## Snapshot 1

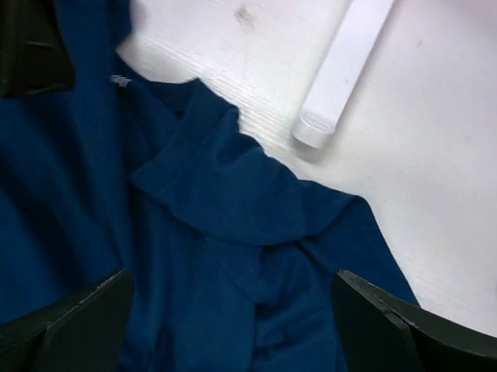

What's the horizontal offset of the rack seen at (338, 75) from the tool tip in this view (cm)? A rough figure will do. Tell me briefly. Maybe 8 cm right.
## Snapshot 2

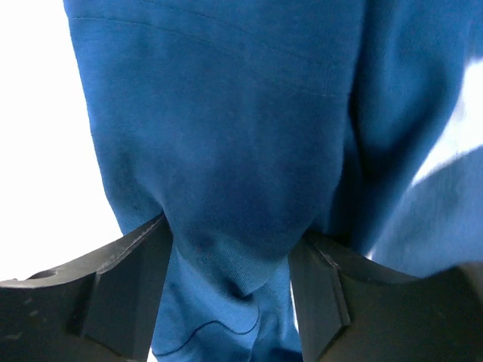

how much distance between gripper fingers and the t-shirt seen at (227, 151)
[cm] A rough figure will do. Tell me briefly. I estimate 5 cm.
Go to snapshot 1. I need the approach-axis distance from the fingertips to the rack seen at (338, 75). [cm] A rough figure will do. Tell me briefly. 18 cm ahead.
